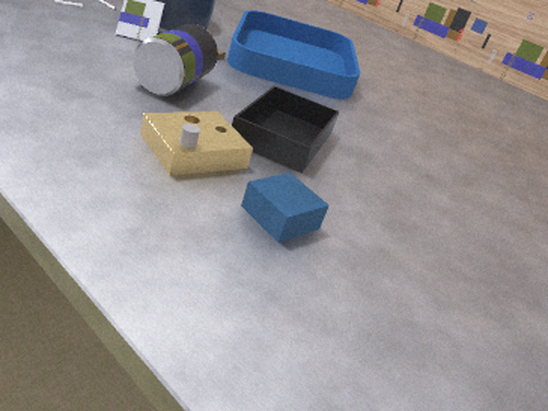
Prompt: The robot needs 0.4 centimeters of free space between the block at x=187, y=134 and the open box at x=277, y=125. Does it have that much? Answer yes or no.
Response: yes

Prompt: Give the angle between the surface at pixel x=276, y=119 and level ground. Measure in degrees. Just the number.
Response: 1

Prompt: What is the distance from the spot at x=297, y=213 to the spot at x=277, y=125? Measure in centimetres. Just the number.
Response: 23.2

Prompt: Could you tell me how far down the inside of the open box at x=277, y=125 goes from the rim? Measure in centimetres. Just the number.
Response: 3.0

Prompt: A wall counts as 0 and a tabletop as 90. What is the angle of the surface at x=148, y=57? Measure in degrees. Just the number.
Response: 0

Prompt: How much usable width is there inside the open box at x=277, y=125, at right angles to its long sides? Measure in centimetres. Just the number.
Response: 9.0

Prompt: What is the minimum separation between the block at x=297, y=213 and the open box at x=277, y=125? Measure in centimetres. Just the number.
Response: 6.2

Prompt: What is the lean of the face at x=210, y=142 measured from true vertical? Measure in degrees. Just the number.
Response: 90

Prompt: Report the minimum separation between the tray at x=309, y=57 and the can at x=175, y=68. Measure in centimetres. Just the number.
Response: 8.3

